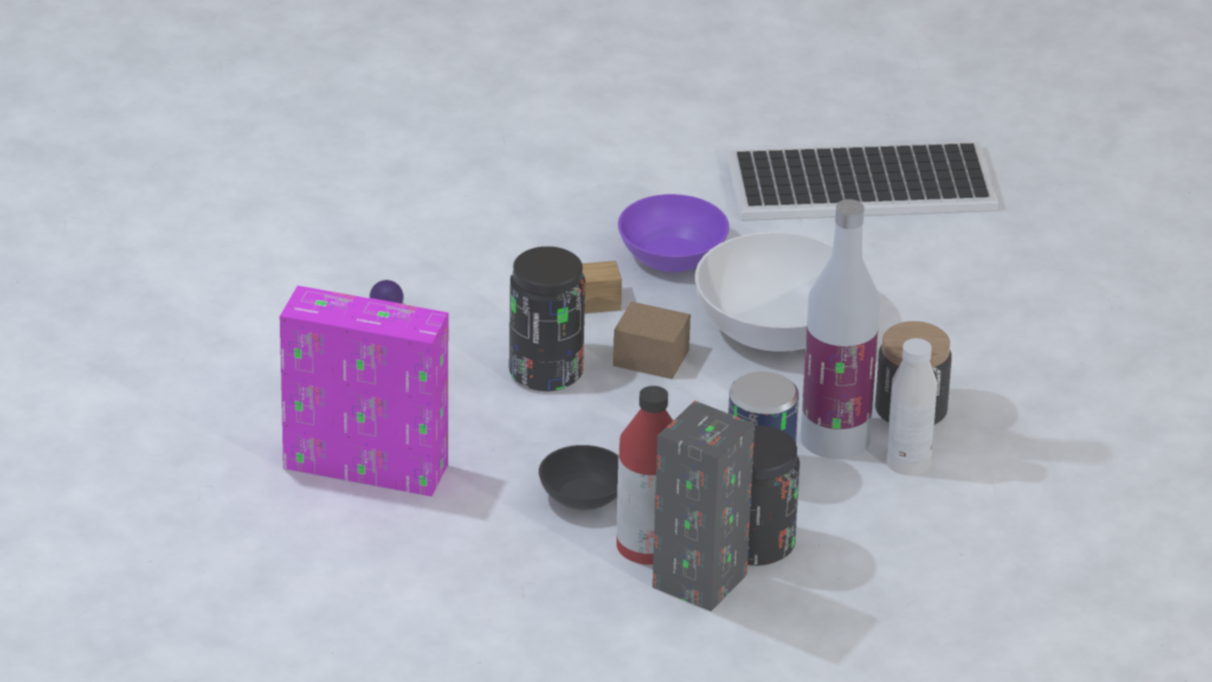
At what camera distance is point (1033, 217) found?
529.0 cm

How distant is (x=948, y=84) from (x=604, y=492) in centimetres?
92.4

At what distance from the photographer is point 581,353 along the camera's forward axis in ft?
16.364

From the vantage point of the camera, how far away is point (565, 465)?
486.0 cm

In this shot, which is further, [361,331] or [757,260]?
[757,260]

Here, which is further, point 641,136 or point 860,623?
point 641,136

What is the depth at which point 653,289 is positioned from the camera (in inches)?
202.97

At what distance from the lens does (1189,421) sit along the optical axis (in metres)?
4.975

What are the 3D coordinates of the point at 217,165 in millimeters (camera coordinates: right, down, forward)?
(-455, -205, 5341)

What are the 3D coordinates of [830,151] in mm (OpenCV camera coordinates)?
(264, -222, 5363)

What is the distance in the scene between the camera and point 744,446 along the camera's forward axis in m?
4.619

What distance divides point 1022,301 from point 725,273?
1.115 feet

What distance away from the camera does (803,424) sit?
193.31 inches

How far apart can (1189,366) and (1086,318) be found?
0.139m

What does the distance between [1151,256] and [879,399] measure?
18.19 inches

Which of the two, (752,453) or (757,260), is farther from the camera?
(757,260)

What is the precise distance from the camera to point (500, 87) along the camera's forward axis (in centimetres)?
549.2

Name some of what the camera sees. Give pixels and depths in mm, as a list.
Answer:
- bottle [841,346]: 4818 mm
- box [702,505]: 4618 mm
